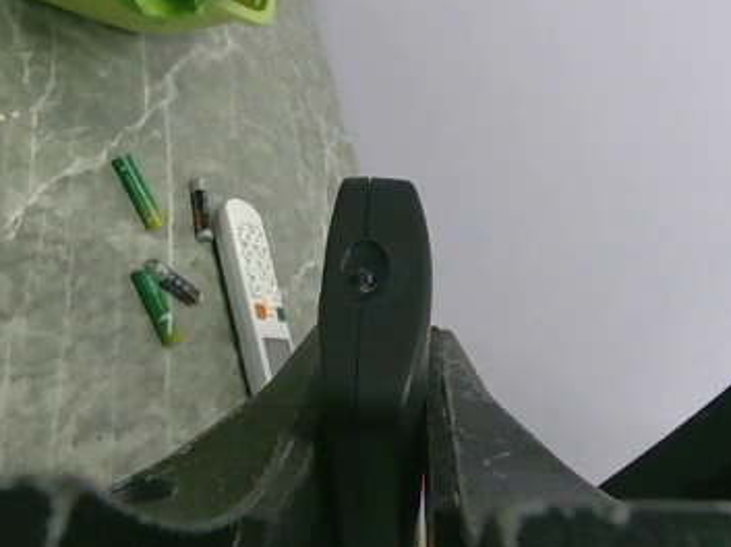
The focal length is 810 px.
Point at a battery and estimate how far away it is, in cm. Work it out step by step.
Location: (158, 305)
Edge pixels: (138, 269), (175, 343)
Size in the image = √((175 − 138)² + (343 − 269)²) = 83 px
True size ≈ 4.4 cm
Distance = focal length × true size ÷ size in the image = 810 × 4.4 ÷ 83 = 42.9 cm
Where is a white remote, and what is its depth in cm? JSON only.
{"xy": [241, 231], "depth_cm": 50.8}
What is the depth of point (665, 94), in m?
0.84
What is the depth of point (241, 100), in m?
0.64
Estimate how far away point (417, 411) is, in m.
0.10
